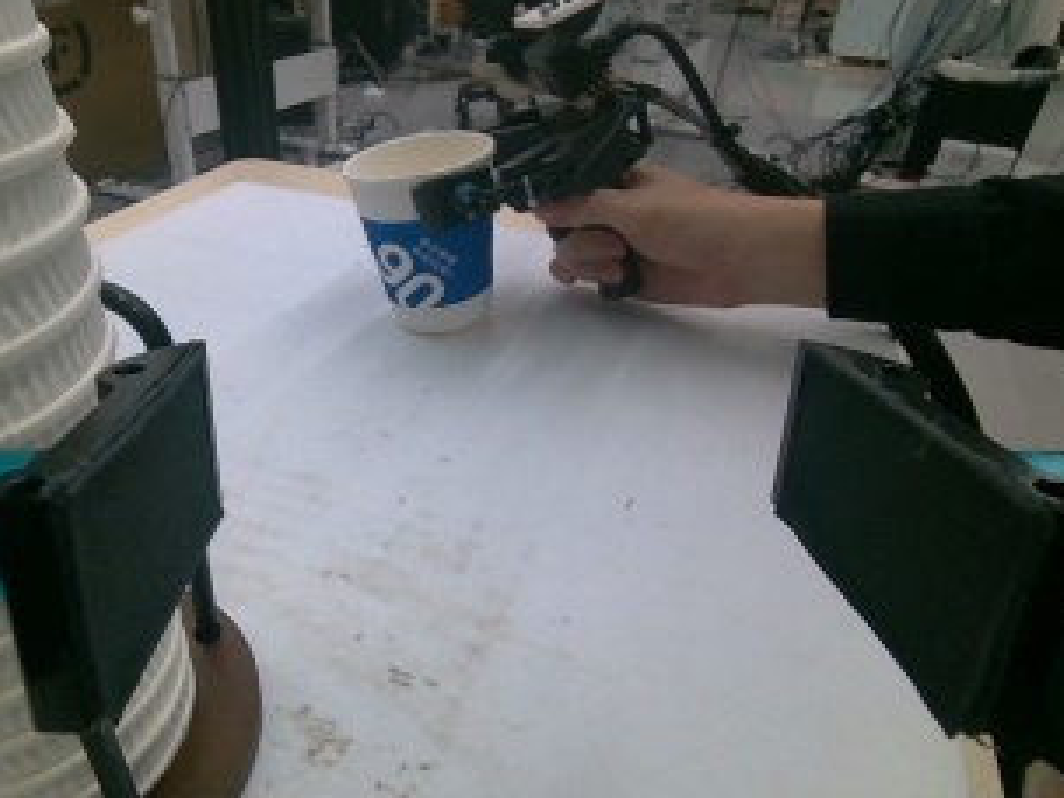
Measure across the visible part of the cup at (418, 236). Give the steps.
Actual span ≈ 10.8 cm
Opposite edges: (418, 134), (418, 330)
Apparent span = 330 - 134 = 196 px
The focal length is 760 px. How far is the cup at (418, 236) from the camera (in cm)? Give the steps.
Depth = focal length · actual span / apparent span = 760 · 10.8 / 196 = 41.9 cm
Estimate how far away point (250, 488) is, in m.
0.316
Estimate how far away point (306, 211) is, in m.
0.595
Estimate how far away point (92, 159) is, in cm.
254.8
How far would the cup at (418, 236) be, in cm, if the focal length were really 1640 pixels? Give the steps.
Depth = focal length · actual span / apparent span = 1640 · 10.8 / 196 = 90.4 cm
